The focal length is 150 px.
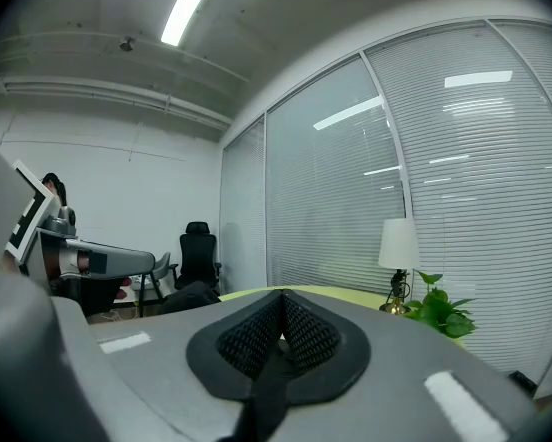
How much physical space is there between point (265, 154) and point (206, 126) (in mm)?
1792

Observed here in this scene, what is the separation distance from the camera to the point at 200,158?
2.223 m

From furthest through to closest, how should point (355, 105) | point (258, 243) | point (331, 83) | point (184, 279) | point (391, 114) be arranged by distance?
point (184, 279), point (258, 243), point (331, 83), point (355, 105), point (391, 114)

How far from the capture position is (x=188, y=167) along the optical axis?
210.3 centimetres

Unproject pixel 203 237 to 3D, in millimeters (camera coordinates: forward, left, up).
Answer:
(2094, 1054, -248)

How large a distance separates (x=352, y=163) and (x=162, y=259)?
2.261 m

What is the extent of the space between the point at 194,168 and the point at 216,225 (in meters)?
0.974

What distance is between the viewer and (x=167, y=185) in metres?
1.914

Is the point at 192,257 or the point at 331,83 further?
the point at 192,257

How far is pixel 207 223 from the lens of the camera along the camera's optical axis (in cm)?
223.9

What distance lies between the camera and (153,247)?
1765 millimetres

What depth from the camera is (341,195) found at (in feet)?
2.891

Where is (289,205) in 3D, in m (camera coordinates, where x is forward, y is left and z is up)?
(1.193, -0.107, 0.123)

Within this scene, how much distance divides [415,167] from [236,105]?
2.614m

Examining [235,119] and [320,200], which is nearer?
[320,200]

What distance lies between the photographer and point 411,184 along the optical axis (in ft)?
1.931

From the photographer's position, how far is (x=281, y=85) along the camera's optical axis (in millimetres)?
1295

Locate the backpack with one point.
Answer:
[179,301]

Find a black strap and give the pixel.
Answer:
[260,404]
